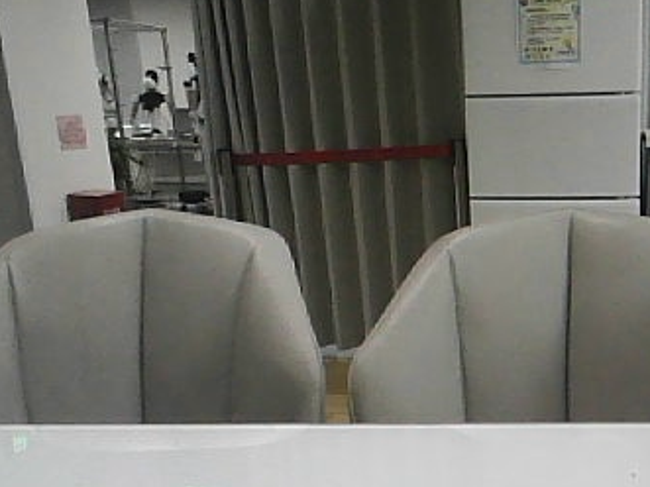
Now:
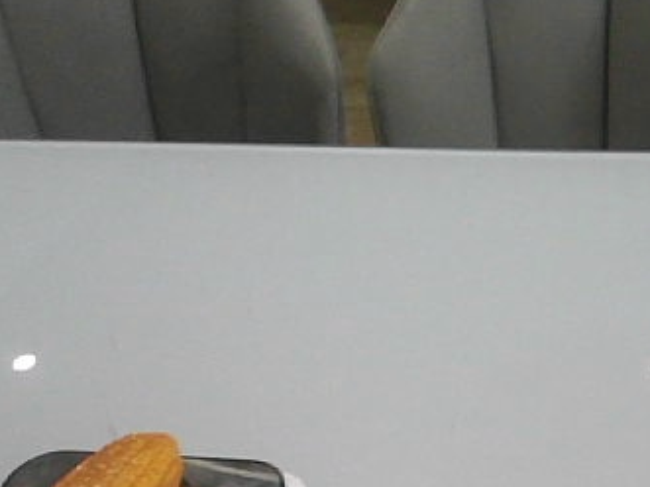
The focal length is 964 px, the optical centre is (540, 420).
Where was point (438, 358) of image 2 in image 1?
out of view
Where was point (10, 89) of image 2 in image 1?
[12, 397]
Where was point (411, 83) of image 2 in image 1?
[387, 385]
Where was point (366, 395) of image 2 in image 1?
out of view
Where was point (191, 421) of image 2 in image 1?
out of view
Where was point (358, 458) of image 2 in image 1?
out of view
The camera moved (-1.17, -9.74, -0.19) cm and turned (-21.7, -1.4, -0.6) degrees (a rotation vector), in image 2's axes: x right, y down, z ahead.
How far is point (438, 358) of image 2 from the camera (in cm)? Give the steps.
Match in image 1: out of view, so can't triangulate
Estimated depth ≈ 60.9 cm
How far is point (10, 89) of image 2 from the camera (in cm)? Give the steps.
Match in image 1: (12, 397)
Lens distortion: too large to triangulate
Estimated depth ≈ 108.9 cm
